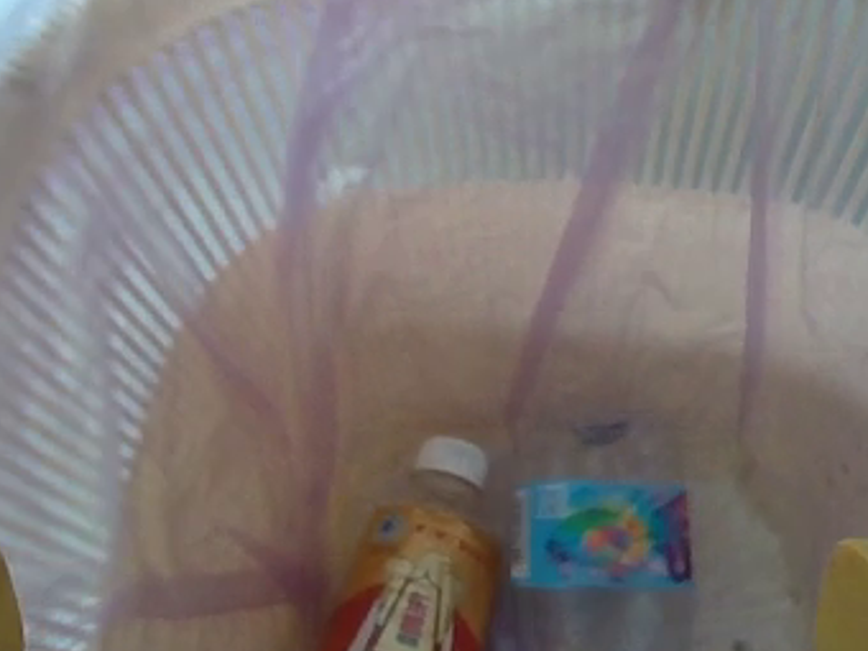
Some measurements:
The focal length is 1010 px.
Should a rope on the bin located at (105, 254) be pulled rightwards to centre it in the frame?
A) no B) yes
B
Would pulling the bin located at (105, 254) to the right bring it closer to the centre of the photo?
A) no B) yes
B
